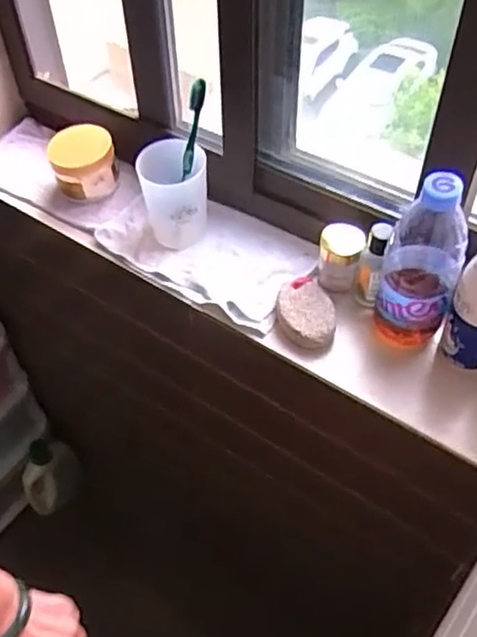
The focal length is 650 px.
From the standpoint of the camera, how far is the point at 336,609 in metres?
1.406

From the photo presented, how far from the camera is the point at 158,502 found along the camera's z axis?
5.107 feet

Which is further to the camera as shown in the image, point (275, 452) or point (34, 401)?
point (34, 401)

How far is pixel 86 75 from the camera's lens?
1.112 meters

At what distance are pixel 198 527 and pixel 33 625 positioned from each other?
3.429 feet

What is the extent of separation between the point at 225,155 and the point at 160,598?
1184 millimetres

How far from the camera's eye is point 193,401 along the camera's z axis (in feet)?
3.051

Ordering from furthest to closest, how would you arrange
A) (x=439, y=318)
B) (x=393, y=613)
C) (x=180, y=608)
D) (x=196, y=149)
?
(x=180, y=608) > (x=393, y=613) > (x=196, y=149) > (x=439, y=318)

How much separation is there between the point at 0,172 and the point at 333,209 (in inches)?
18.63

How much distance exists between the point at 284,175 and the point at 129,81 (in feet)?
1.493

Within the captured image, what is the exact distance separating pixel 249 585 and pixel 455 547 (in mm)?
899

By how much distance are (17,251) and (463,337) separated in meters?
0.642

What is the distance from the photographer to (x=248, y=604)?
1.504 metres

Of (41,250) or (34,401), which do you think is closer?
(41,250)

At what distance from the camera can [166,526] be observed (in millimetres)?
1560

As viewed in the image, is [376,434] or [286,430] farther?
[286,430]

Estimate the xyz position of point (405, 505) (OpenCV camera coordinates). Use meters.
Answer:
(0.190, 0.214, 0.746)

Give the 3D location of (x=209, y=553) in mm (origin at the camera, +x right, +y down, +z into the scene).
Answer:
(-70, 571, 1545)

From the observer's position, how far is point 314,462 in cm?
81.3

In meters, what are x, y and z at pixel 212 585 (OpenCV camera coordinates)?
(-0.063, 0.651, 1.540)

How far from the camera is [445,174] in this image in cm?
57.0

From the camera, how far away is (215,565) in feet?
5.049

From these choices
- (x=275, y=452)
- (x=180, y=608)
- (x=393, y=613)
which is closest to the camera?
(x=275, y=452)
